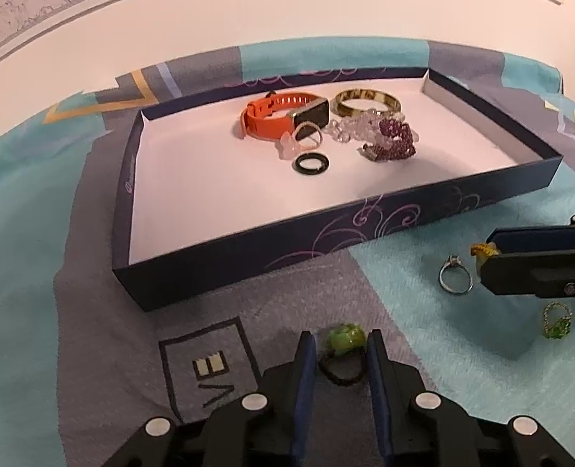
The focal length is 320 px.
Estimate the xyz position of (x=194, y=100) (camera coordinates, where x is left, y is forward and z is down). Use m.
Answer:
(0.084, 0.257, -0.116)

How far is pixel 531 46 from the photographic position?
15.38 inches

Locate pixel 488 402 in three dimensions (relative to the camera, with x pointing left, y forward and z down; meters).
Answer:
(-0.080, 0.099, 0.069)

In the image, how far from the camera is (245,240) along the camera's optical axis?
133 mm

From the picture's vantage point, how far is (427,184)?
147mm

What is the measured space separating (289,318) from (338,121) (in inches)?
7.13

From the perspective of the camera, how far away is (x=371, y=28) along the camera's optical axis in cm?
34.4

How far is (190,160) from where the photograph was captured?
22.7cm

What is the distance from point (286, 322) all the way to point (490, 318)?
97mm

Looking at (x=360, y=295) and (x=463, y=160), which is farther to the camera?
(x=463, y=160)

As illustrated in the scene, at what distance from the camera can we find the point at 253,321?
5.40 inches

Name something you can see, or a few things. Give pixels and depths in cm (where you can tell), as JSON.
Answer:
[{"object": "silver ring", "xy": [455, 275]}, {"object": "dark blue tray", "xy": [336, 247], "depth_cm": 15.7}, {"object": "orange watch", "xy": [279, 112]}, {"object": "purple bead bracelet", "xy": [391, 136]}, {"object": "green stone", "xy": [346, 337], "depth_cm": 11.9}, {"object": "brown bangle", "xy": [366, 101]}]

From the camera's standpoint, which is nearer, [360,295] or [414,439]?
[414,439]

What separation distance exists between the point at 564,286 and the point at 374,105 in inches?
9.69

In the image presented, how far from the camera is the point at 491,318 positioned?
0.413 feet

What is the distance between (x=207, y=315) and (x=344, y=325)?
0.06 m

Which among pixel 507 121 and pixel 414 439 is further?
pixel 507 121

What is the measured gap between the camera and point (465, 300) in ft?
0.44
